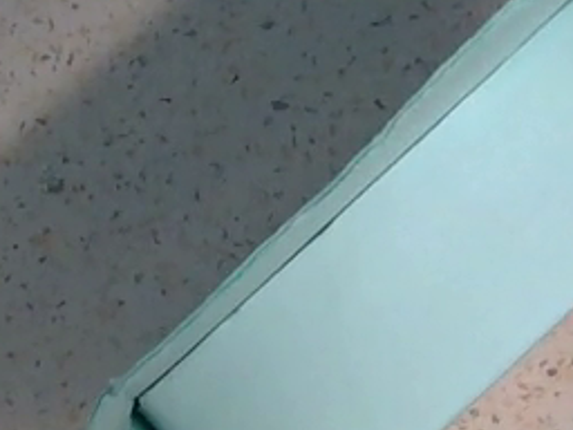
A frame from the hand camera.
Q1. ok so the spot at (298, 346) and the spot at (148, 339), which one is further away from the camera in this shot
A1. Between the spot at (298, 346) and the spot at (148, 339), the one lying at greater depth is the spot at (148, 339).

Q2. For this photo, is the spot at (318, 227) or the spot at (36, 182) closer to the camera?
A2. Weighing the spot at (318, 227) against the spot at (36, 182) for camera distance, the nearer is the spot at (318, 227).

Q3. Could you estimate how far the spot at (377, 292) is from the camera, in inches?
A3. The z-distance from the camera to the spot at (377, 292) is 6.0 inches.

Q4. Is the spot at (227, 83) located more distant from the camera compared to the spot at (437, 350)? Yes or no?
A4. yes

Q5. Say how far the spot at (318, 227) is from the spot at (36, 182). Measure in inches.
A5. A string stretched from the spot at (318, 227) to the spot at (36, 182) would measure 5.5 inches.

